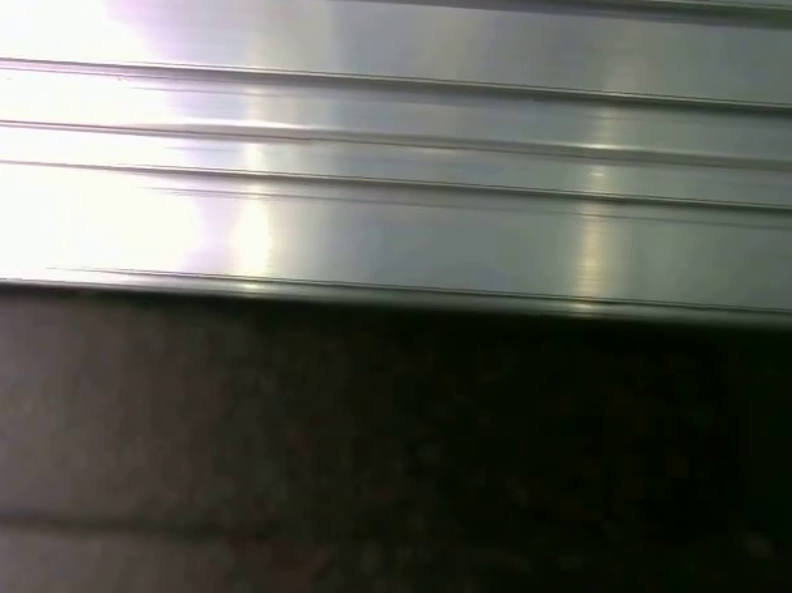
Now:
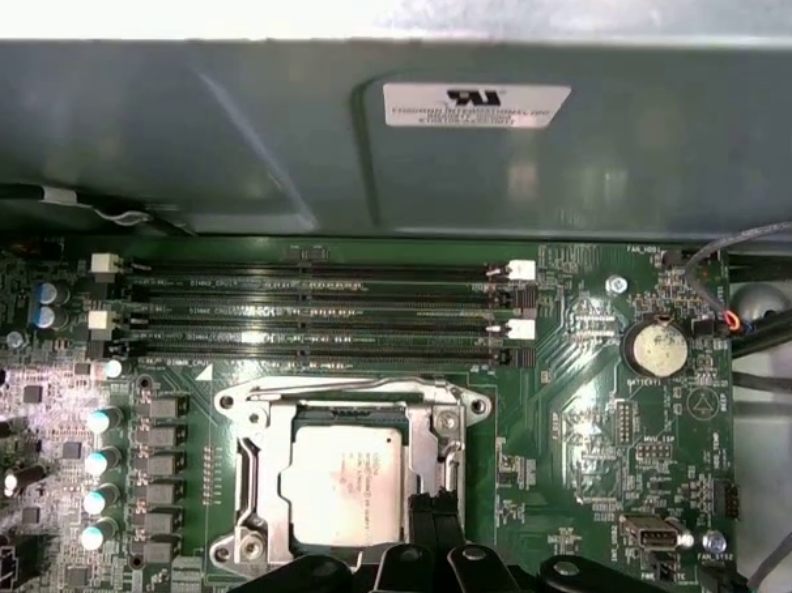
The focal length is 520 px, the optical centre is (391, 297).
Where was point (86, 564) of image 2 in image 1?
out of view
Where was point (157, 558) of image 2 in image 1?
out of view
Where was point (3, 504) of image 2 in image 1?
out of view
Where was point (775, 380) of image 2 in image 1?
out of view
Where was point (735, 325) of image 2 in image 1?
out of view
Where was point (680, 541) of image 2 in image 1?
out of view
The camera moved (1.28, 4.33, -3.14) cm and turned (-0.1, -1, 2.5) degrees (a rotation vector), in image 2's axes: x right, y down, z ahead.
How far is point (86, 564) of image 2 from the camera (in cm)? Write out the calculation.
In image 1: out of view, so can't triangulate
Depth by eye ≈ 19.1 cm
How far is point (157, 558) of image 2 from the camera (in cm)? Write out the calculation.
In image 1: out of view, so can't triangulate
Depth by eye ≈ 18.4 cm
